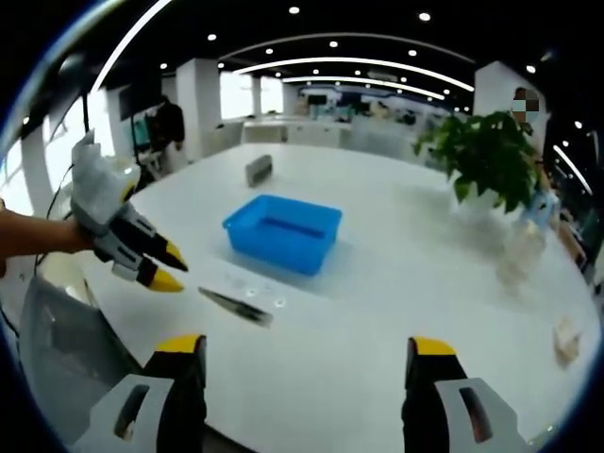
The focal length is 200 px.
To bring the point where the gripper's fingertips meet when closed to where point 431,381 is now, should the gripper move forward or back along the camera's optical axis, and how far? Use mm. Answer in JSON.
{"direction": "back", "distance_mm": 72}

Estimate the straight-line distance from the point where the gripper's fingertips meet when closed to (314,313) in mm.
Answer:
118

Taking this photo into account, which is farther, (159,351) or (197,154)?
(197,154)

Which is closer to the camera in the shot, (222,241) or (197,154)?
(222,241)

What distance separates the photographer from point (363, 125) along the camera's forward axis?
139.8 cm

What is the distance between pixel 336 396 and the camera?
0.504 feet

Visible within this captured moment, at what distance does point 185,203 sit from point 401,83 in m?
5.99

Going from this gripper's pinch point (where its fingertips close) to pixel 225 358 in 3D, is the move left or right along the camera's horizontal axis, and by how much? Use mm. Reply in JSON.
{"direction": "left", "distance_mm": 94}

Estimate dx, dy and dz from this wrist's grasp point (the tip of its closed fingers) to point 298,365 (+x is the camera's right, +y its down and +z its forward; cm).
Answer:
(-1.1, 7.3, 5.8)

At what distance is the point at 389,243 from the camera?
35.5cm

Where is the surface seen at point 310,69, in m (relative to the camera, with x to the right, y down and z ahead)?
(0.151, -5.051, 4.294)

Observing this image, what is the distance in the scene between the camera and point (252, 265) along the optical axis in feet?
1.00

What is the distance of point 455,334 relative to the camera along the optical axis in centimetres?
19.4

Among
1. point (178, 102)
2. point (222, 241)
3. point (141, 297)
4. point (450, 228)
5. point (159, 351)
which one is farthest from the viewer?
point (178, 102)

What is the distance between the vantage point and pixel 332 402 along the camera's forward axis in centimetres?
14.9

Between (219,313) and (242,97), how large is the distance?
6.14 metres

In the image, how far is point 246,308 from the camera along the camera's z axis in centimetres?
24.1

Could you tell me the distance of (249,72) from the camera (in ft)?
13.55

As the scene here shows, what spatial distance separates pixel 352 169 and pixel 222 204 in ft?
1.59

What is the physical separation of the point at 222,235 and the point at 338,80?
20.267 ft

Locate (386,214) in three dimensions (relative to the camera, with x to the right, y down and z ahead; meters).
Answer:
(0.191, -0.059, 0.438)

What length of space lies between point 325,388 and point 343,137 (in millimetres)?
2825

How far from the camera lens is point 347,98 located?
441.8cm

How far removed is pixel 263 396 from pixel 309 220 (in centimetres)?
29.5

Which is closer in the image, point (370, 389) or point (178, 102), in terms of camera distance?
point (370, 389)

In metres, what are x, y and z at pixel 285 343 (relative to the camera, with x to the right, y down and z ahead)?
(-0.022, 0.118, 0.204)

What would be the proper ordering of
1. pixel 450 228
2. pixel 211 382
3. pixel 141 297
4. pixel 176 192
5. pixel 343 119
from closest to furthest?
pixel 211 382, pixel 141 297, pixel 450 228, pixel 176 192, pixel 343 119
